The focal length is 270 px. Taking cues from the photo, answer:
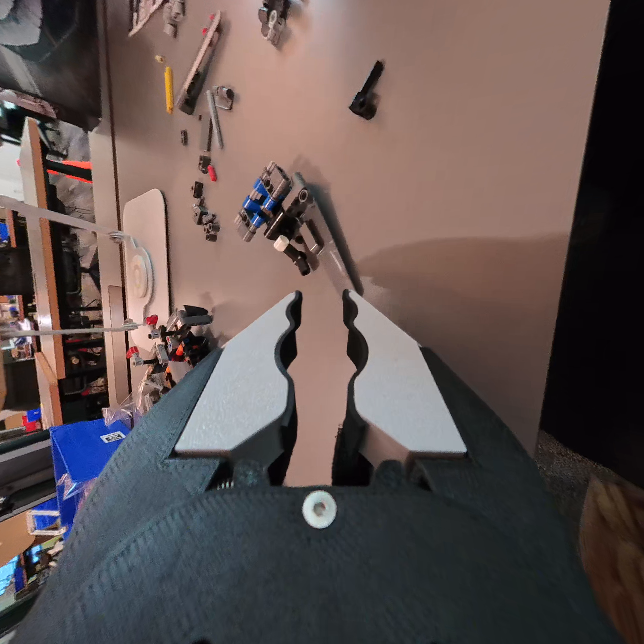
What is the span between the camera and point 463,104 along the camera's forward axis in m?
0.124

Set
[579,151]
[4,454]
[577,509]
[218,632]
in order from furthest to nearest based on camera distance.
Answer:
[577,509] > [4,454] > [579,151] > [218,632]

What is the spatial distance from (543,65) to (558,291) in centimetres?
8.8

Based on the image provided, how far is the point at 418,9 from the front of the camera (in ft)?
0.435

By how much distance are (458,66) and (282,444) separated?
0.174 m

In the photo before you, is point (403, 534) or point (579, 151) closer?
point (403, 534)

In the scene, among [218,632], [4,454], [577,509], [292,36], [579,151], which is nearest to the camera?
[218,632]

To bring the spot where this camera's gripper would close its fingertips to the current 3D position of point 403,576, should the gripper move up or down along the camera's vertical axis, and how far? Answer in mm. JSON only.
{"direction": "down", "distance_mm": 55}

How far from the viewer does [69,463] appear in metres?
0.398

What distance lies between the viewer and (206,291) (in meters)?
0.293

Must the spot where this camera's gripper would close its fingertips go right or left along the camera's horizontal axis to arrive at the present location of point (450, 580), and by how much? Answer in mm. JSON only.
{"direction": "right", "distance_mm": 19}

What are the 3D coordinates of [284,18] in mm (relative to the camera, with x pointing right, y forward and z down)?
(-26, 187, -210)

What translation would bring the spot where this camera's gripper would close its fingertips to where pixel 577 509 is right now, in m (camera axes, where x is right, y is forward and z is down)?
(0.632, 0.517, 0.479)

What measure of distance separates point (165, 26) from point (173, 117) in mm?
80

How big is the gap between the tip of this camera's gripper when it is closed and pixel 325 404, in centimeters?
8.6

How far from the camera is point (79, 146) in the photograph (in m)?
3.472

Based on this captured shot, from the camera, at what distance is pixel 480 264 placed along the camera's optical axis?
125 mm

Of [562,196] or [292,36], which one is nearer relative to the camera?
[562,196]

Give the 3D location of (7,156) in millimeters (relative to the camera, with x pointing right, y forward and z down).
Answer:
(-4381, 3769, -2304)

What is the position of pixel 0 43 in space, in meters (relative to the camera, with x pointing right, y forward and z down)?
(-0.457, 0.384, -0.395)

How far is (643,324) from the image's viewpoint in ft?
0.310

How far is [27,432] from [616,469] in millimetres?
4366

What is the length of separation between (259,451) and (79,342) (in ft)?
6.930

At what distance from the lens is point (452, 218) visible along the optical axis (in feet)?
0.430

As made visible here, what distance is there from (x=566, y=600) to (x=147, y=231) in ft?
1.550

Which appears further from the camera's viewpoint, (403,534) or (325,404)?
(325,404)

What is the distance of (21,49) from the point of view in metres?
0.398
